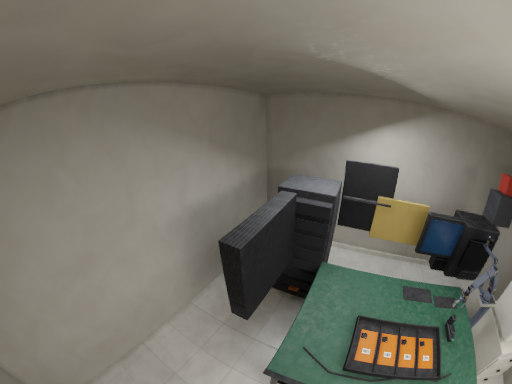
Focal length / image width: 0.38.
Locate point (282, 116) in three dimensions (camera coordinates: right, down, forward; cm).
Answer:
(45.5, -129.5, 313.8)

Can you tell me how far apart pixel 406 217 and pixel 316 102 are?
2137 millimetres

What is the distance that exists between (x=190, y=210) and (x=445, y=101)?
3355 millimetres

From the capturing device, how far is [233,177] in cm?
278.3

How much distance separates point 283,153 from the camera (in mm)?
3371

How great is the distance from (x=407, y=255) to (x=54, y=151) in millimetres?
4819

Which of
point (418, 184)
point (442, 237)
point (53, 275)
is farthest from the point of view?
point (418, 184)

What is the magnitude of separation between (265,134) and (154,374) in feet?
12.867

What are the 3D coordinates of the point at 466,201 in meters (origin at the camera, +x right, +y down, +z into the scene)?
(3.462, 0.156, 1.826)

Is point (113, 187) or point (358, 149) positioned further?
point (358, 149)

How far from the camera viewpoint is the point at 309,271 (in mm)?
2128

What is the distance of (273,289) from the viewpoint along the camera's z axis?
100.50 inches

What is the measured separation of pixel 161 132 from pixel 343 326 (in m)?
2.376

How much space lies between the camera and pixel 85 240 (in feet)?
3.621

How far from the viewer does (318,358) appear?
3.279ft

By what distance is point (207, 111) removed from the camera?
209.3 cm

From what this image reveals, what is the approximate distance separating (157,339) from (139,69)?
9.059ft

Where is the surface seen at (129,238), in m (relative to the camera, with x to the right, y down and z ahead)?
(-1.166, 0.429, 1.492)

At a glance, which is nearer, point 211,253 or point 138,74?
point 138,74

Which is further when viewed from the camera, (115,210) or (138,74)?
(115,210)

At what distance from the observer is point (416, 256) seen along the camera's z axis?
8.446 ft

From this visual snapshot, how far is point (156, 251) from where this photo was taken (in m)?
1.783

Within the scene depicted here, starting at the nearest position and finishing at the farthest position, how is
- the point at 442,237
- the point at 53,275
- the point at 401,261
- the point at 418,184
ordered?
the point at 53,275, the point at 442,237, the point at 418,184, the point at 401,261
